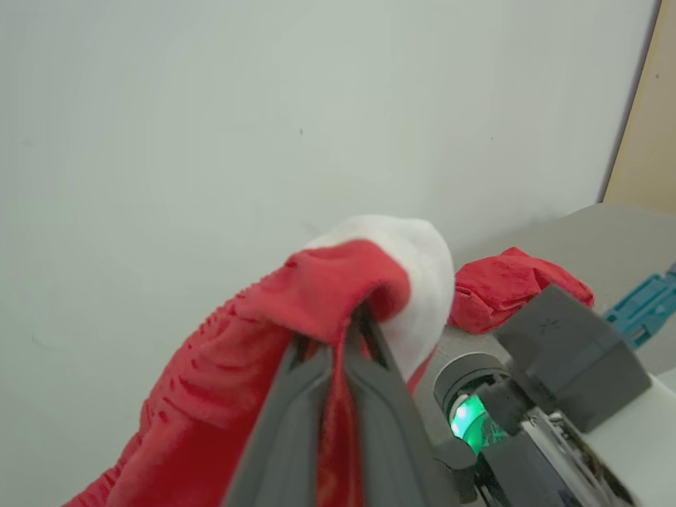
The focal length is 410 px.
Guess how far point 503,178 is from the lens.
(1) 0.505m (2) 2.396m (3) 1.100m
(3)
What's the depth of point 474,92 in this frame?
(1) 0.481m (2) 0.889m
(2)
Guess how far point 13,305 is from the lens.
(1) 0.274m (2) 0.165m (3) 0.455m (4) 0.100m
(3)
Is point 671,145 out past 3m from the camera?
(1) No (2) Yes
(1)
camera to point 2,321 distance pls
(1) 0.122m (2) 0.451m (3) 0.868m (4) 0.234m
(2)
